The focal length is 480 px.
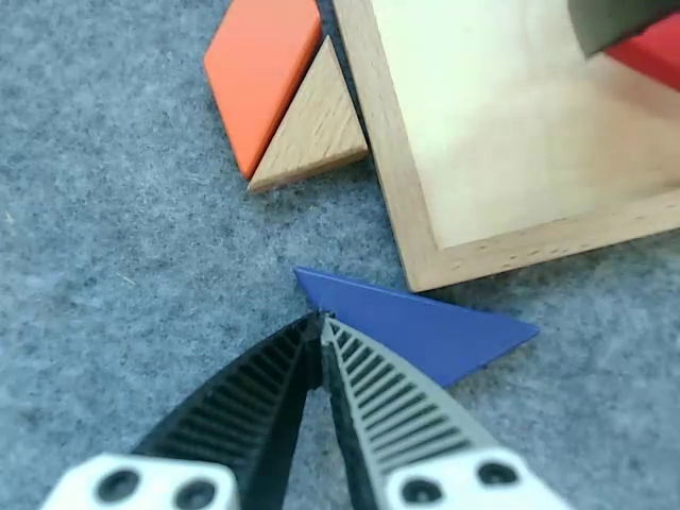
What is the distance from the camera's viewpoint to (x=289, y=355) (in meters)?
0.110

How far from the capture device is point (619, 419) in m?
0.126

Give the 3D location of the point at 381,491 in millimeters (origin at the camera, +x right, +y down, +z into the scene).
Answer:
(6, 35, 72)

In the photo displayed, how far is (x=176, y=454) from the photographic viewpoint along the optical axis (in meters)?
0.081

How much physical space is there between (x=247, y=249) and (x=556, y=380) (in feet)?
0.297

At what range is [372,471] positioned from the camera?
0.077 metres

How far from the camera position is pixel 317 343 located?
11.3cm

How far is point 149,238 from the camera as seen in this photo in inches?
5.35

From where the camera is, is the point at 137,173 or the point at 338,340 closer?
the point at 338,340

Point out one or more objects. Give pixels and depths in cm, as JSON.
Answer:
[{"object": "bare wood triangle", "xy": [315, 134], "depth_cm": 12.7}, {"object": "dark blue triangle", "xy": [425, 324], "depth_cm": 12.1}]

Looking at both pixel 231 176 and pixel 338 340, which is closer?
pixel 338 340

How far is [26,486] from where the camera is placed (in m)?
0.132

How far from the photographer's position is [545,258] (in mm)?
121

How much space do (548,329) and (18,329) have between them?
147 mm

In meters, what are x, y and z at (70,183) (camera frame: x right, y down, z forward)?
(-0.077, -0.021, 0.139)

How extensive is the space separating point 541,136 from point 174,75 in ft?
0.343

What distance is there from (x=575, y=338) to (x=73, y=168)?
0.147m
